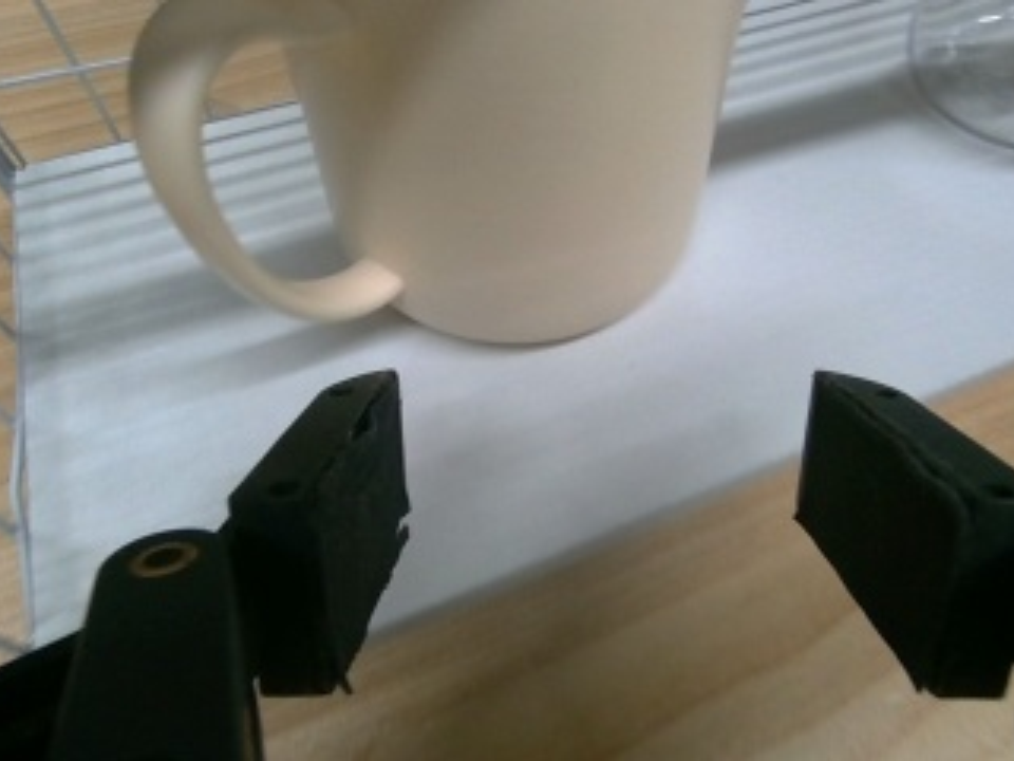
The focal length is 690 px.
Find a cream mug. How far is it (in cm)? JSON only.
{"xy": [530, 144], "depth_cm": 11.2}
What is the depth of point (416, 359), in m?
0.153
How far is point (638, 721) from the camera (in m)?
0.129
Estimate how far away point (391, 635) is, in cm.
13.5
